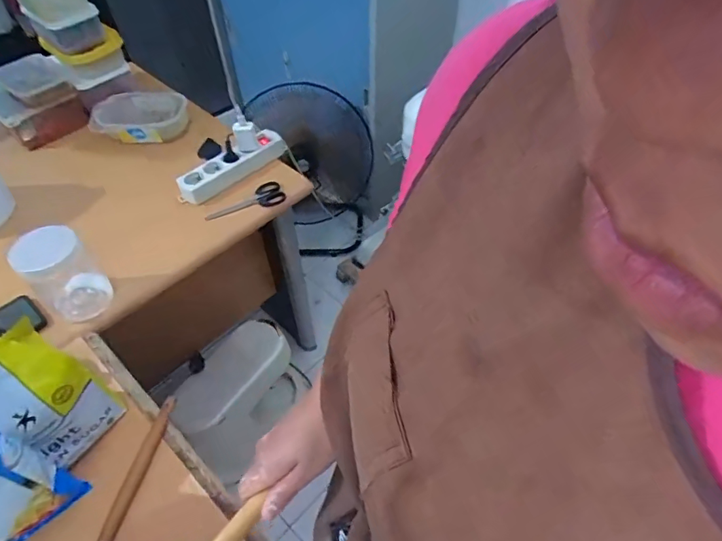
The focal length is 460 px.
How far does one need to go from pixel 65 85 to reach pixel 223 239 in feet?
1.678

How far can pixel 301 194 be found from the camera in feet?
3.125

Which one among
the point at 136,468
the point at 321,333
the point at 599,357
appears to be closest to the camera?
the point at 599,357

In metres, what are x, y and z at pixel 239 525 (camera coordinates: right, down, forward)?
(-0.104, 0.220, 0.394)

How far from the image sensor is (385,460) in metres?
0.229

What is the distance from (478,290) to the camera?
19.9 centimetres

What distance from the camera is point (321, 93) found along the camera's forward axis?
1582mm

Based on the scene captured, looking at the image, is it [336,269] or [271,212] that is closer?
[271,212]

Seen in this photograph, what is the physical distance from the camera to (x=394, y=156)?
1.453 m

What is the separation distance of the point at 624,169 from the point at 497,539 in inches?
6.17

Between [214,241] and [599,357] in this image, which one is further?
[214,241]

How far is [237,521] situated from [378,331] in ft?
0.855

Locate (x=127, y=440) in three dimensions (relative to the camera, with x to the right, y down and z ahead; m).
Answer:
(-0.353, 0.258, 0.698)

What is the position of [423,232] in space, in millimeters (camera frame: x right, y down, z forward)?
(32, -19, 237)

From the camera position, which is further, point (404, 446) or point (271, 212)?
point (271, 212)

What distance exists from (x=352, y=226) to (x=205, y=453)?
984mm

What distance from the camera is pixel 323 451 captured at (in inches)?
16.29

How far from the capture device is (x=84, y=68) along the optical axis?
1.004 metres

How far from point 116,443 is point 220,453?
1.842ft

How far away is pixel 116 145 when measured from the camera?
3.313 feet

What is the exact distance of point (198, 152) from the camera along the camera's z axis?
1.046 meters

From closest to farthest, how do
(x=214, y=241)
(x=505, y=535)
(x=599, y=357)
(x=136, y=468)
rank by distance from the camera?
(x=599, y=357) → (x=505, y=535) → (x=136, y=468) → (x=214, y=241)

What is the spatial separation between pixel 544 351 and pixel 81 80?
3.837ft
